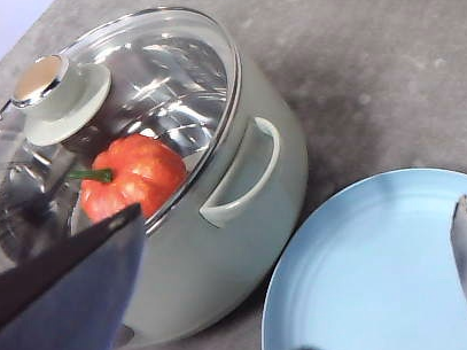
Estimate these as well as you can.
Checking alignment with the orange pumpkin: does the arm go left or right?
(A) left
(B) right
(A) left
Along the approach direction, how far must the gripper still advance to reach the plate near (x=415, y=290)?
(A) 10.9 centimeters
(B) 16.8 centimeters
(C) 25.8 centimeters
(B) 16.8 centimeters
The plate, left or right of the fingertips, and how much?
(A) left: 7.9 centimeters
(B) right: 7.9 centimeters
(B) right: 7.9 centimeters
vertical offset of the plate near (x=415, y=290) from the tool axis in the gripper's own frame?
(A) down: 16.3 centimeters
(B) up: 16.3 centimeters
(A) down: 16.3 centimeters
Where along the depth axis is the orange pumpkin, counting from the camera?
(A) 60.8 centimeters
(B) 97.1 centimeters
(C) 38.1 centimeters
(C) 38.1 centimeters
